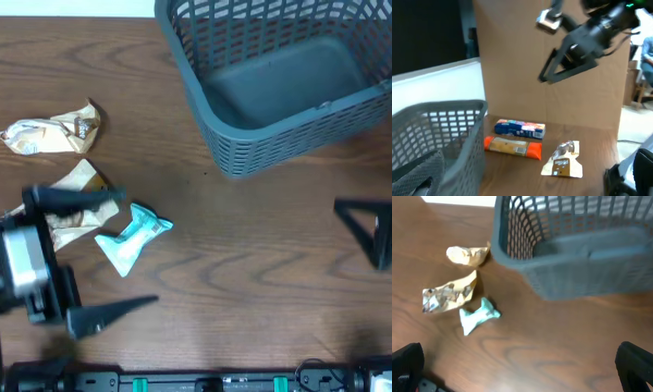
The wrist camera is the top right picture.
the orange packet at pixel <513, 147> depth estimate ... 80.4 centimeters
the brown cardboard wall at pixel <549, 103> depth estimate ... 103.9 centimeters
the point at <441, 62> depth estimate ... 90.6 centimeters
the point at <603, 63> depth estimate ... 86.5 centimeters
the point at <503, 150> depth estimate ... 80.3 centimeters
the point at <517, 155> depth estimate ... 78.9 centimeters
